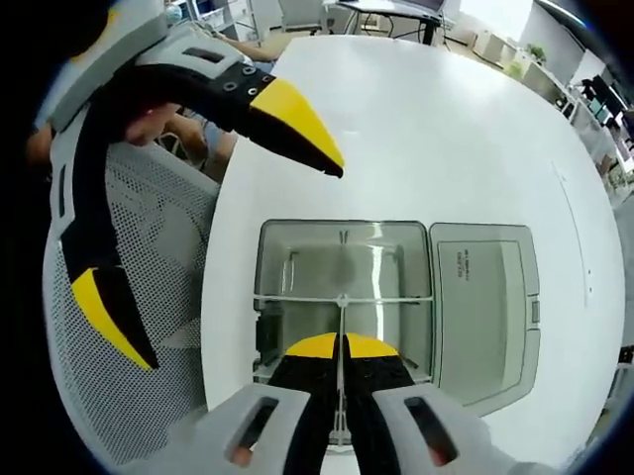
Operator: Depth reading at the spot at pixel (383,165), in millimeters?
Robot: 210 millimeters
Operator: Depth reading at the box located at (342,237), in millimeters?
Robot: 168 millimeters
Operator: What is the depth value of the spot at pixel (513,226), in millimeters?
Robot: 139 millimeters
